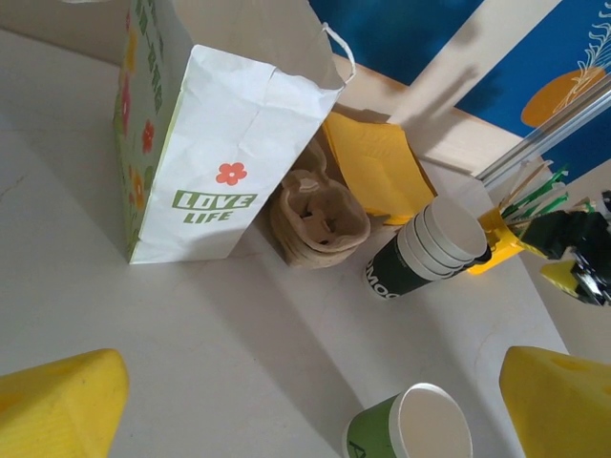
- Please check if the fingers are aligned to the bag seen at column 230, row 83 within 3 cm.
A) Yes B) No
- B
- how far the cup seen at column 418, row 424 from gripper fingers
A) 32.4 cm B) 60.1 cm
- A
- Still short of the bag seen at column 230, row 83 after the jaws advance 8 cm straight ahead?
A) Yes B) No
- A
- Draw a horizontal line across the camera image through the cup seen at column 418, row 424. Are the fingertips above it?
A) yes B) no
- A
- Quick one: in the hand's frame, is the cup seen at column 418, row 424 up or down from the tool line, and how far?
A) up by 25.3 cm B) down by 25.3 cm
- B
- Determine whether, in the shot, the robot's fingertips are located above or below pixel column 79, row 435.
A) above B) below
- A
